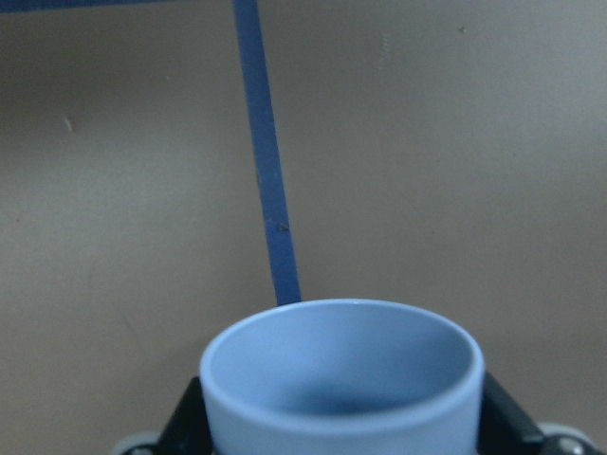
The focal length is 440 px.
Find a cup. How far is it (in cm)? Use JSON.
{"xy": [342, 376], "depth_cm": 16.3}
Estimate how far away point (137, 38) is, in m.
0.176
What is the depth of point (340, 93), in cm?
18.5
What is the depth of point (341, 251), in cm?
18.2
